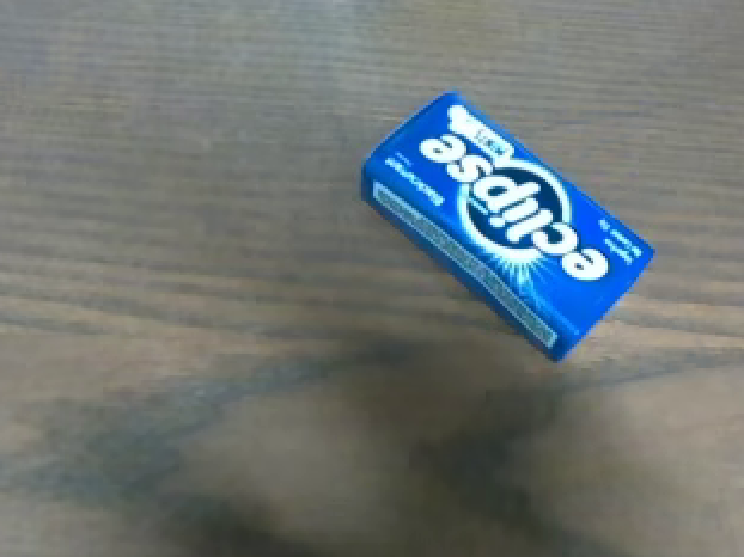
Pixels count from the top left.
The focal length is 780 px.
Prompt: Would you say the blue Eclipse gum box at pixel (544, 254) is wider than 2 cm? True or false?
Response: true

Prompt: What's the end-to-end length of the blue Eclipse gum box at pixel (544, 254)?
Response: 7.7 cm

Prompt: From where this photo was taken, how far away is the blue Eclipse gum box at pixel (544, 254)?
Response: 20.6 cm

